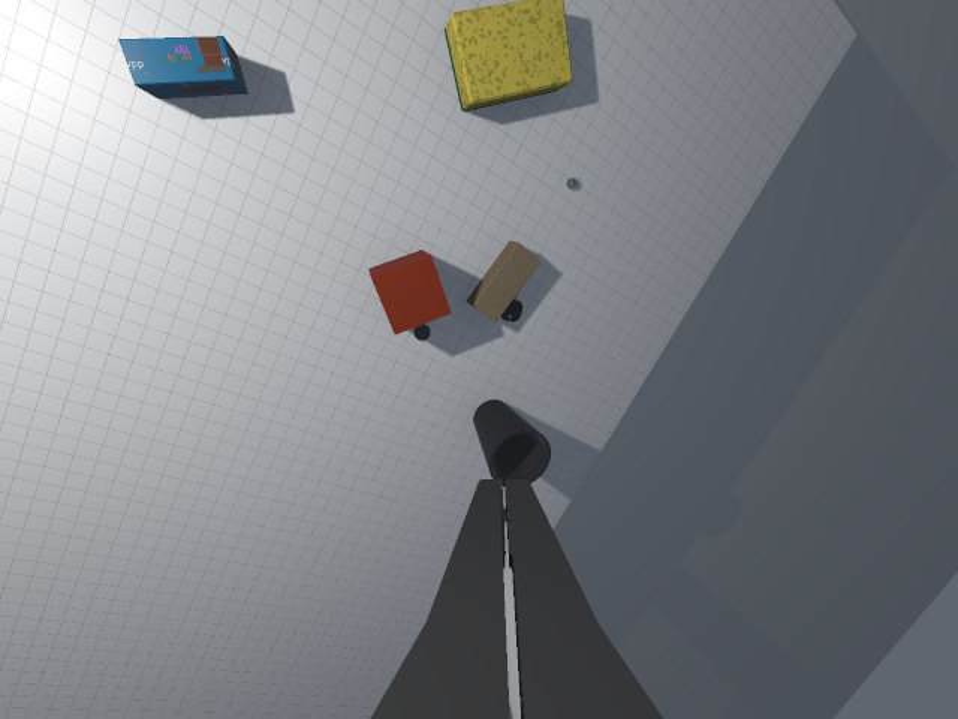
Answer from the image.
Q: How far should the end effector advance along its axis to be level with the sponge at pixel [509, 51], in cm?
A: I'd say 34.8 cm.
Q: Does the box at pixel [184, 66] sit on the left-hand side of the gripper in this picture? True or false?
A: True.
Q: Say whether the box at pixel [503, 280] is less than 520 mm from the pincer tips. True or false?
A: True.
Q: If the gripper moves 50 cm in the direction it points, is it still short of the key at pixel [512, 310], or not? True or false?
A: False.
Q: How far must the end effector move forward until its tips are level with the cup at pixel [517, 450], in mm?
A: I'd say 279 mm.
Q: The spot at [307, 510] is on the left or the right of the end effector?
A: Confirmed: left.
